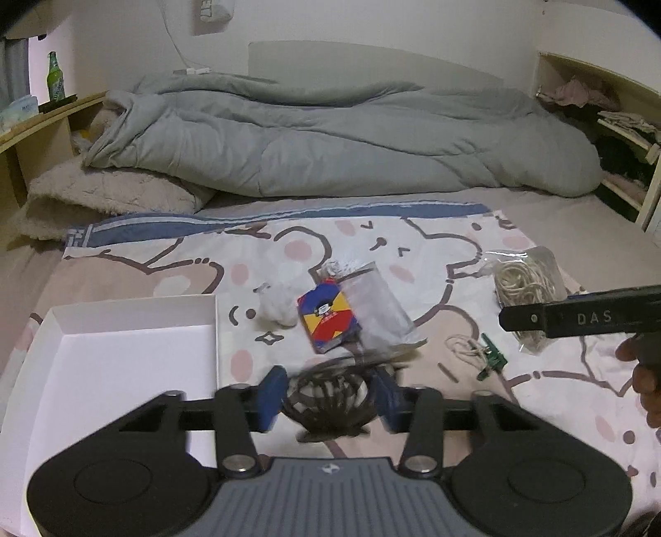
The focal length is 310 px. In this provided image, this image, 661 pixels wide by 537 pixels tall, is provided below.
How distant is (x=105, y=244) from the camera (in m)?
0.48

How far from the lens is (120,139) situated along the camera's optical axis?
44.3 centimetres

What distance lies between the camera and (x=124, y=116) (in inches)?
17.29

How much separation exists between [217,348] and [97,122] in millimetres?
654

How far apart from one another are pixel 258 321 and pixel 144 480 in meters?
0.37

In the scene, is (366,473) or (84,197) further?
(84,197)

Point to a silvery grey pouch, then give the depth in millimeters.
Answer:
[382, 314], 391 millimeters

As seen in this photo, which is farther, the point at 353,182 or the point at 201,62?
the point at 201,62

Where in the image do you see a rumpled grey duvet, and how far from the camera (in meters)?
[331, 136], 0.704 meters

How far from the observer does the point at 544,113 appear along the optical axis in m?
0.97

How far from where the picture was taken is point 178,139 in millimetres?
532

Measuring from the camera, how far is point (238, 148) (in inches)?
24.06

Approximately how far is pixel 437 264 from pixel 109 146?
67.6 cm

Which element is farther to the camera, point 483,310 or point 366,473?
point 483,310

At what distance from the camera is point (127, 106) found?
1.457 ft

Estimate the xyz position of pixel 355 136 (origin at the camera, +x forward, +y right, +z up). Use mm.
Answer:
(705, 64, 422)

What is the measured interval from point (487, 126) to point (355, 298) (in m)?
0.89

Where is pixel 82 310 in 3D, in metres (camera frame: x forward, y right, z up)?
(0.333, -0.348, -0.010)

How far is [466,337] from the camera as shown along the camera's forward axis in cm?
39.8
